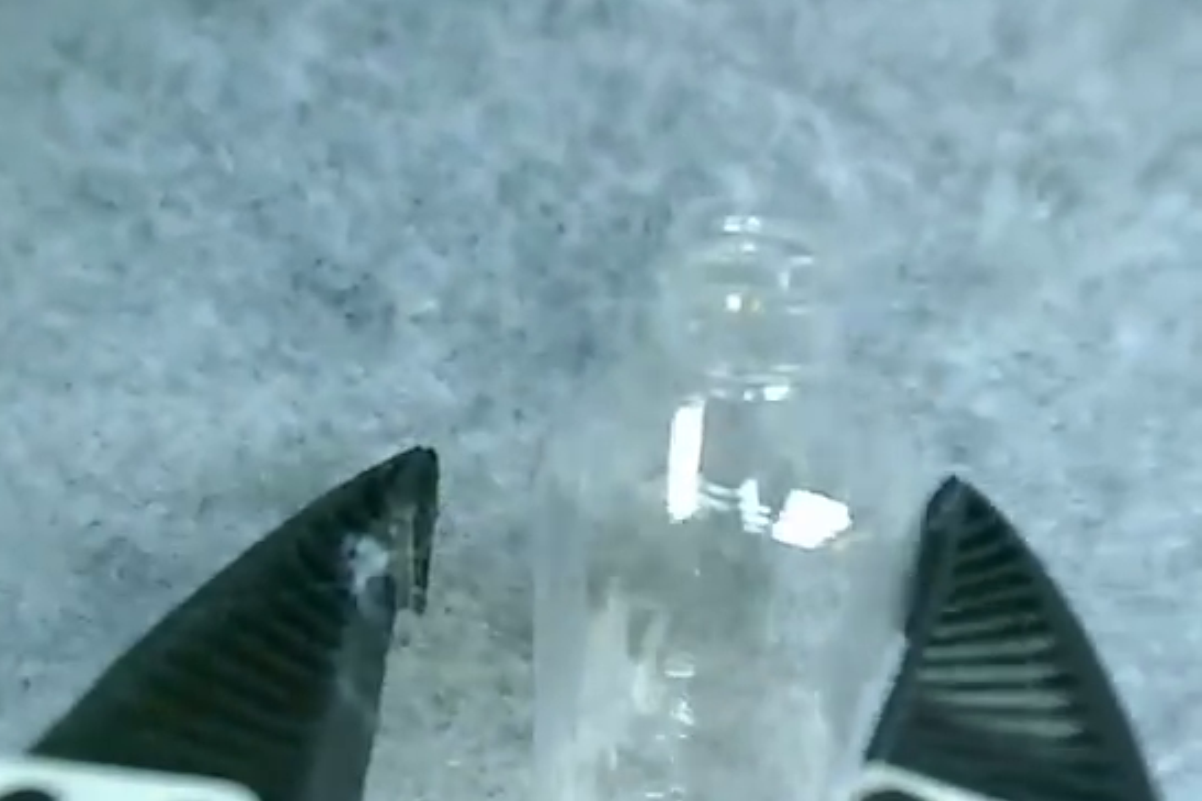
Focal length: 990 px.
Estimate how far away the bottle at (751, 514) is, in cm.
12.3
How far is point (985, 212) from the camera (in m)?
0.113
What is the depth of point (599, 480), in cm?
12.8
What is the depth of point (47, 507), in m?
0.136
